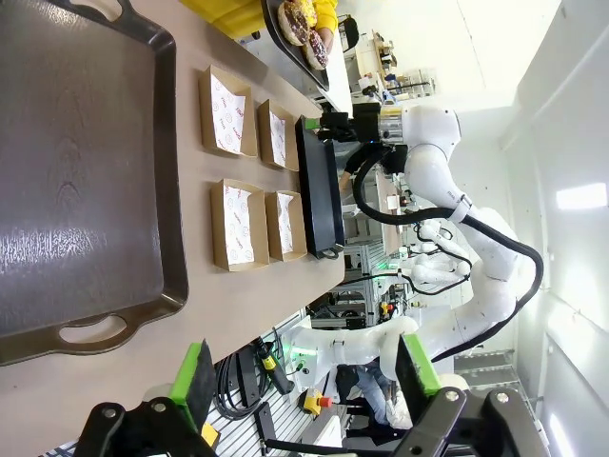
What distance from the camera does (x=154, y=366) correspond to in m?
0.376

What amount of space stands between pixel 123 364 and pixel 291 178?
0.602m

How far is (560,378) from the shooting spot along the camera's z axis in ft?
8.275

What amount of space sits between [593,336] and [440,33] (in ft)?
14.085

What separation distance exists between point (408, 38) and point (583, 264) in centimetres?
381.9

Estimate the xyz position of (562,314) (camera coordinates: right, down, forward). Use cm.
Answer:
(247.7, 78.1, 258.0)

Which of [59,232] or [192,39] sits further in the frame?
[192,39]

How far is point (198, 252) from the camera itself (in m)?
0.487

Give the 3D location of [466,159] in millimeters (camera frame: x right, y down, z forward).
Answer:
(2219, -1005, 4285)

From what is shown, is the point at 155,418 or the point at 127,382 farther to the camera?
the point at 127,382

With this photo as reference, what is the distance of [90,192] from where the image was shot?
318 millimetres

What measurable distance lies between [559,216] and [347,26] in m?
3.361

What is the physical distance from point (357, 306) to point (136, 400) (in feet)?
7.846

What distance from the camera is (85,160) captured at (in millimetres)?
312

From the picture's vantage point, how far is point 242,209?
61.3 cm

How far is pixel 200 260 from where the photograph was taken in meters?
0.488

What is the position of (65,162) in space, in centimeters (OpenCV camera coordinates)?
(-24.4, -7.2, 28.7)

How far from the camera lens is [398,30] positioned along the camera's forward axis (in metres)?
4.315

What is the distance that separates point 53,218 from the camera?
0.273 meters

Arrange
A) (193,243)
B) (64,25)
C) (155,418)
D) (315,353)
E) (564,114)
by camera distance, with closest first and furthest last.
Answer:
(155,418) → (64,25) → (193,243) → (315,353) → (564,114)

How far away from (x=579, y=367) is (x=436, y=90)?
3.875m

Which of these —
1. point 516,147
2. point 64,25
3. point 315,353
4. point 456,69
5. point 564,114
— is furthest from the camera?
point 456,69

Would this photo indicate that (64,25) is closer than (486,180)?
Yes
